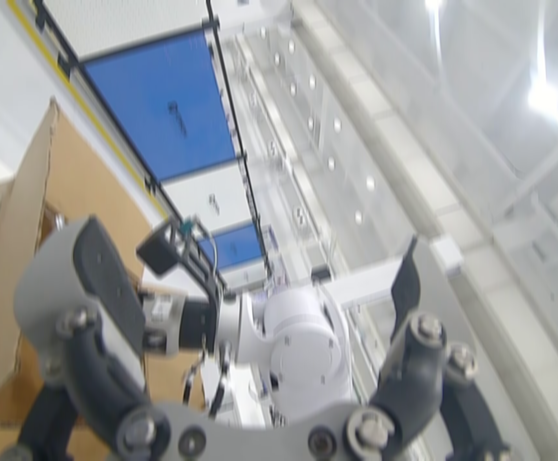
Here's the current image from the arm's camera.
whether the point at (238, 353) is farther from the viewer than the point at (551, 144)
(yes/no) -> No.
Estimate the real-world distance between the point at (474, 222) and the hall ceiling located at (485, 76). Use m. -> 2.09
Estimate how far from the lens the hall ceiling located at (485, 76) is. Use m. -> 3.90
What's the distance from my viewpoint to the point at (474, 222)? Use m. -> 4.86
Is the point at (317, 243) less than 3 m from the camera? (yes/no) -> No.
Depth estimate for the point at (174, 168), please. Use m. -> 3.15
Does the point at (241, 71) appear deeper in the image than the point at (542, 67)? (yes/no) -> Yes.
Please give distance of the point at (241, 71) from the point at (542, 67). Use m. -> 5.75
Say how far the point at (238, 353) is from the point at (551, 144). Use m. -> 4.56
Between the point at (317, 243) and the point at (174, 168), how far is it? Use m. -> 3.83
